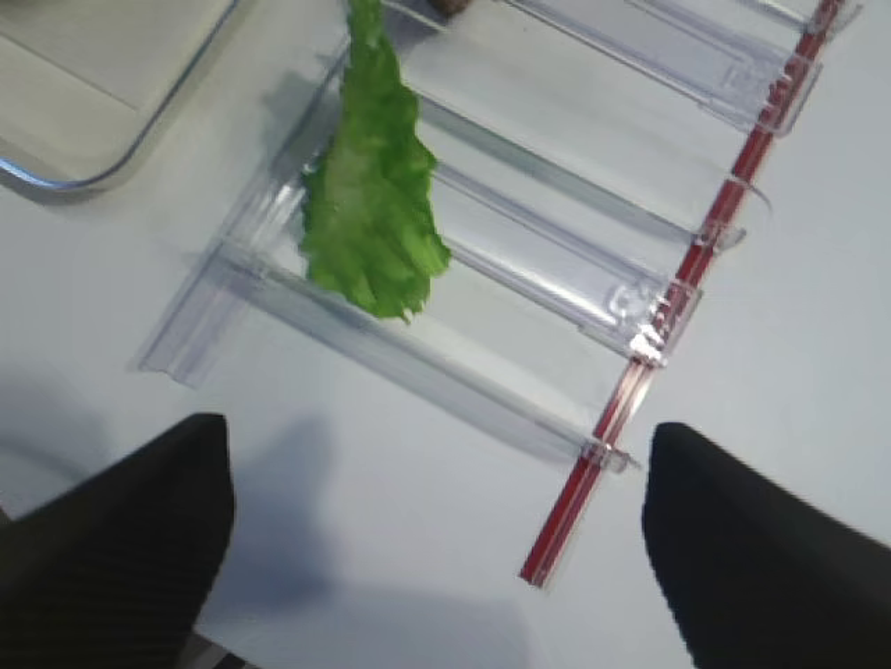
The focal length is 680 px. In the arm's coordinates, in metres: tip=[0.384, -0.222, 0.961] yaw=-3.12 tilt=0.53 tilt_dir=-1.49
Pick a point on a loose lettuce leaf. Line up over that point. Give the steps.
Loose lettuce leaf: pixel (373, 183)
Spot straight below the gripper: (457, 432)
Gap right in the picture ≈ -0.026 m
Gap up in the picture ≈ 0.081 m
Picture right, in the arm's axes = (cos(yaw), sin(yaw)) = (cos(-3.12), sin(-3.12)) = (-1.000, -0.022)
Picture up, in the arm's axes = (-sin(yaw), cos(yaw)) = (0.022, -1.000)
Move = gap right × picture right + gap up × picture up = -0.026 × (-1.000, -0.022) + 0.081 × (0.022, -1.000) = (0.028, -0.080) m
Goal = tip + move = (0.384, -0.222) + (0.028, -0.080) = (0.412, -0.302) m
Length of the move = √(0.028² + (-0.080)²) = 0.085 m
Lined up before the move (within 0.02 m)? 0.085 ≥ 0.02, so no
